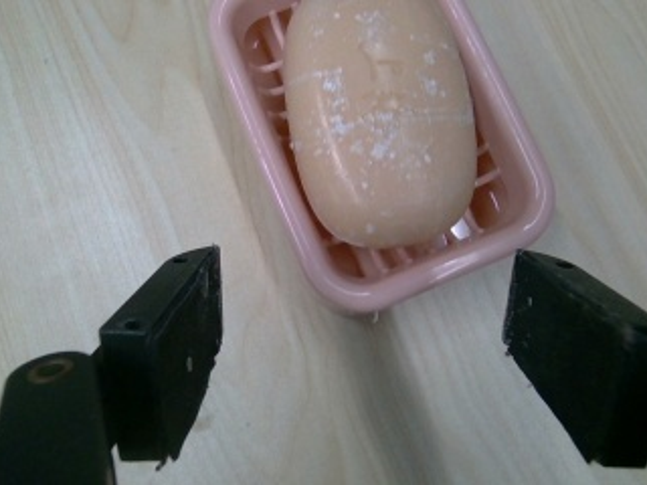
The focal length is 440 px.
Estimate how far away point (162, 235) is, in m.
0.169
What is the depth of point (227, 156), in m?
0.173
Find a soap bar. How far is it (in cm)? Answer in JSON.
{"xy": [379, 106], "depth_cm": 12.9}
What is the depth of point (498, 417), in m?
0.159
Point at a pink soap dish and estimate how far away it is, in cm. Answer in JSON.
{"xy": [364, 277], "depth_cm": 13.7}
